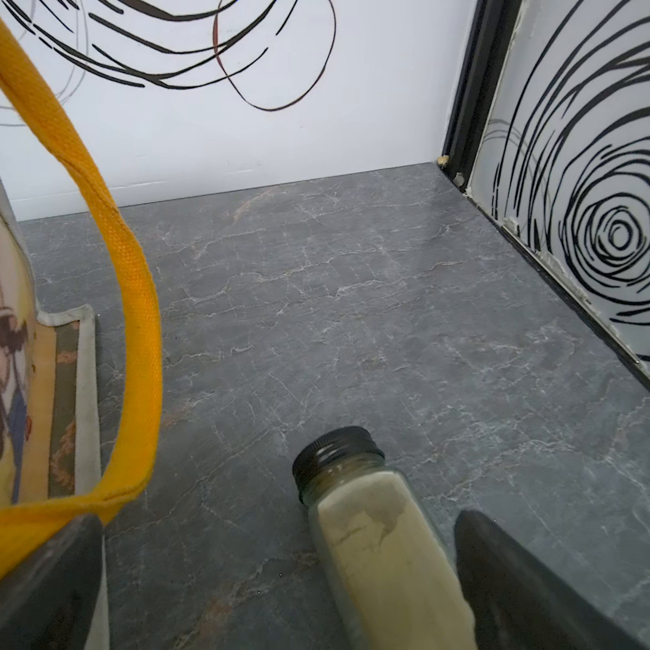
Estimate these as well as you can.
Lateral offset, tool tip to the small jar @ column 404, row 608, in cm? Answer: 4.1 cm to the right, approximately.
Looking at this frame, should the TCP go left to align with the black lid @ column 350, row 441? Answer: no
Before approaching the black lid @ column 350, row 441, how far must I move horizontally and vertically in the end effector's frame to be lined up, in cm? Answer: Go 3.0 cm to the right and 2.8 cm down.
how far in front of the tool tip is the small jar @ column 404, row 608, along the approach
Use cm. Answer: Roughly 0.7 cm.
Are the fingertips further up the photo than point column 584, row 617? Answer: Yes.
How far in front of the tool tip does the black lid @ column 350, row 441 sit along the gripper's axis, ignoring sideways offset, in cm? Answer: About 6.1 cm.
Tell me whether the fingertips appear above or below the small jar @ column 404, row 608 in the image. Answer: The fingertips appear above the small jar @ column 404, row 608 in the image.
